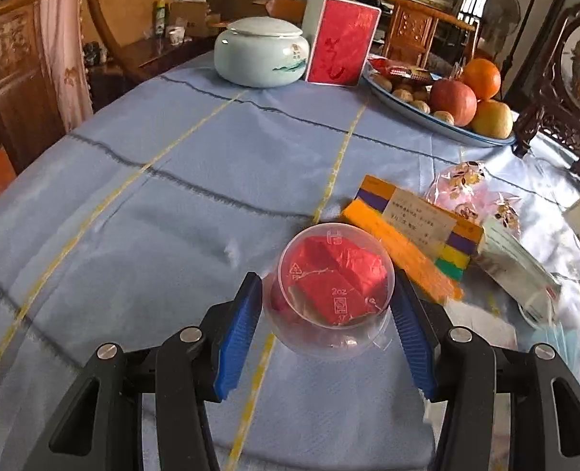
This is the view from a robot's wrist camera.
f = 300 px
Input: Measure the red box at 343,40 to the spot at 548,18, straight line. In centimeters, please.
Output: roughly 216.3 cm
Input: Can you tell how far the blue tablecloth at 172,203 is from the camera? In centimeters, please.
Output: The camera is 21.4 cm from the blue tablecloth at 172,203.
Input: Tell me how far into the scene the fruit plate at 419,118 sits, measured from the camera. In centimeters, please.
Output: 36.7 cm, roughly.
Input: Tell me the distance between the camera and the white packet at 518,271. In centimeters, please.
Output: 17.9 cm, roughly.
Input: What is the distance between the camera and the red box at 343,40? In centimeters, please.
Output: That's 36.9 cm.
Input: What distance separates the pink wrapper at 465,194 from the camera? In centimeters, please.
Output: 22.2 cm from the camera.
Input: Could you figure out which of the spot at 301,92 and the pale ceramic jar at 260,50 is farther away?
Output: It's the spot at 301,92.
